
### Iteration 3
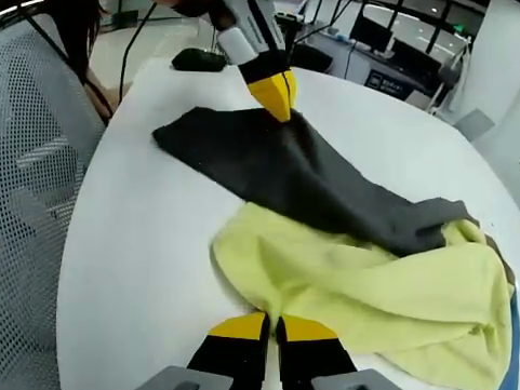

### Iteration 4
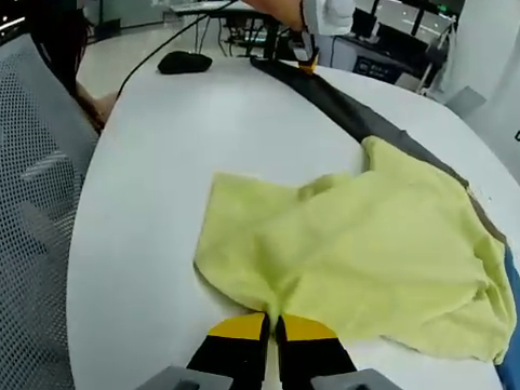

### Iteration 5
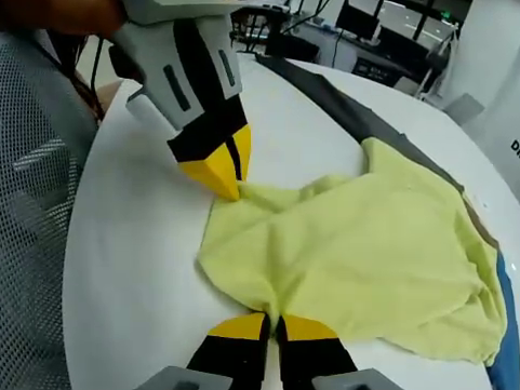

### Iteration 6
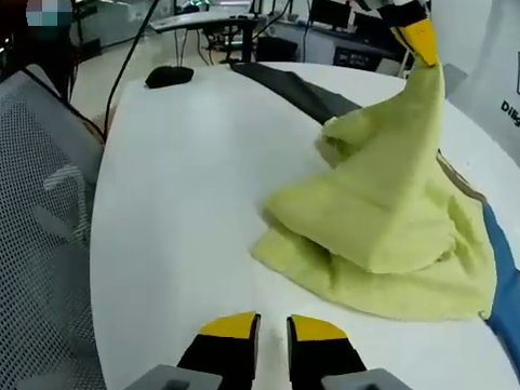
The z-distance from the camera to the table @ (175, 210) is 18.7 cm.
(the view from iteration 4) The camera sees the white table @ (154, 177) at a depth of 17.7 cm.
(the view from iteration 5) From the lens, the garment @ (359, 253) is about 13.5 cm away.
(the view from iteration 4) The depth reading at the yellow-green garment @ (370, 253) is 13.8 cm.
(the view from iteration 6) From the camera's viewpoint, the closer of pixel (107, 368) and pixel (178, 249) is pixel (107, 368).
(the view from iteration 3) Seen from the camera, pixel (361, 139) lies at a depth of 29.5 cm.
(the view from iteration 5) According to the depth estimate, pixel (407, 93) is 188.4 cm from the camera.
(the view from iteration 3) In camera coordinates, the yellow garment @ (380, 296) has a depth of 10.8 cm.
